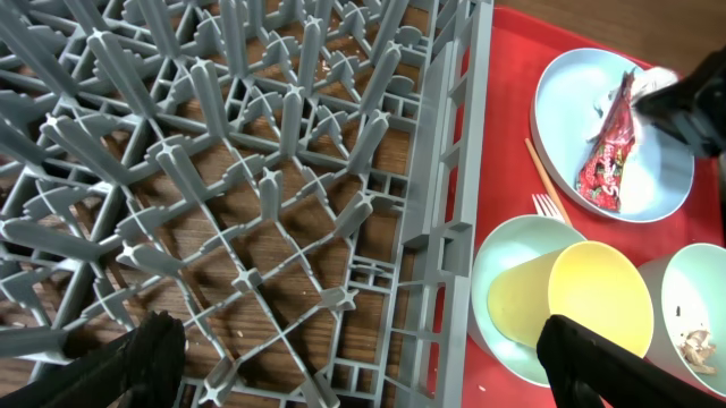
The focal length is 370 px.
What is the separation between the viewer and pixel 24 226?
0.164 metres

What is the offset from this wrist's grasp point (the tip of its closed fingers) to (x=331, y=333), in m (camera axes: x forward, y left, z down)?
(0.169, 0.022, 0.059)

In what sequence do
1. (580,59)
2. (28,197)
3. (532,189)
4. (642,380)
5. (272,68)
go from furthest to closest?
(580,59)
(532,189)
(272,68)
(28,197)
(642,380)

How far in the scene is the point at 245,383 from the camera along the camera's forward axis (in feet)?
0.785

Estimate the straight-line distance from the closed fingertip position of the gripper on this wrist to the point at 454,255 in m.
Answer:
0.130

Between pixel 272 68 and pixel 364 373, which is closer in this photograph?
pixel 364 373

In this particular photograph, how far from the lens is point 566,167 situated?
347 mm

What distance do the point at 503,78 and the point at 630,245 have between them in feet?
0.660

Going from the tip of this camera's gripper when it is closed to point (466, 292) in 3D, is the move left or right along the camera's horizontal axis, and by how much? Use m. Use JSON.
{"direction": "right", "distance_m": 0.055}

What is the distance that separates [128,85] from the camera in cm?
22.3

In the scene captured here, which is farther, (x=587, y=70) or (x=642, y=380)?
(x=587, y=70)

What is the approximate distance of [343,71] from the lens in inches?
11.73

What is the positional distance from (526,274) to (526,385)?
10.4cm

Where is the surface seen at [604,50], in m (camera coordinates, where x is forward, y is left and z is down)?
(0.398, -0.263, -0.170)

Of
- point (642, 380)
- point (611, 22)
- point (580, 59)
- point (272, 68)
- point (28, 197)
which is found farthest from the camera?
point (611, 22)

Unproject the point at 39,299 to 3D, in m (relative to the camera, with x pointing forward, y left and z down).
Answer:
(0.230, 0.205, 0.060)

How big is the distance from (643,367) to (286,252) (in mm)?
233

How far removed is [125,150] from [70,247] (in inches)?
3.50

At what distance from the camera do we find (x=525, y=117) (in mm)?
357

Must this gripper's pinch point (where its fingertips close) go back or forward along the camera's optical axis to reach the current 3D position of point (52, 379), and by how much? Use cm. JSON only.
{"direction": "back", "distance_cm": 3.3}

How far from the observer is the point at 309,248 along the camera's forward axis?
25.1 centimetres

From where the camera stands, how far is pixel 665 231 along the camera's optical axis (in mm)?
362

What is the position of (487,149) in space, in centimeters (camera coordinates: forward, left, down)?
(33.6, -11.3, -5.2)

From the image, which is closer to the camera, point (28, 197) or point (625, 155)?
point (28, 197)

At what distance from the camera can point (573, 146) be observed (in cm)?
35.6

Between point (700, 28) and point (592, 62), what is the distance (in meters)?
0.226

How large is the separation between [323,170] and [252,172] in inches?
2.18
